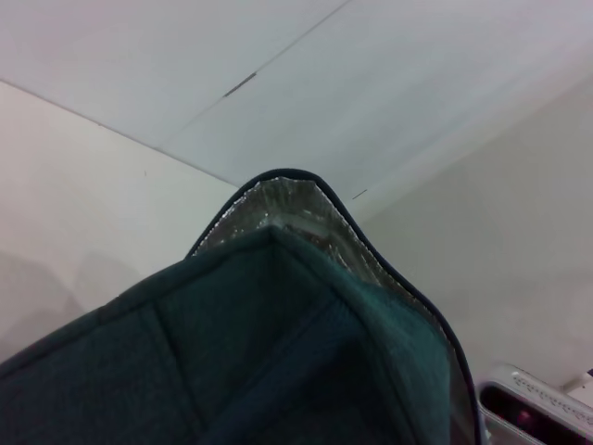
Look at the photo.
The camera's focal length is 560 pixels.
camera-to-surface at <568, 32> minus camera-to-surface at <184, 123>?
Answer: The range offset of the surface at <568, 32> beyond the surface at <184, 123> is 467 mm.
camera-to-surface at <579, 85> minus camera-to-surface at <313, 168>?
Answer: The range offset of the surface at <579, 85> beyond the surface at <313, 168> is 596 mm.
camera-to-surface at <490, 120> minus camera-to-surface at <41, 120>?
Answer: The range offset of the surface at <490, 120> beyond the surface at <41, 120> is 946 mm.
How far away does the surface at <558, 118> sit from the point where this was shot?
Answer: The z-distance from the camera to the surface at <558, 118> is 1597 mm.
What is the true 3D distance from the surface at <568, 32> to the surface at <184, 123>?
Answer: The vector from the surface at <568, 32> to the surface at <184, 123> has a length of 844 mm.
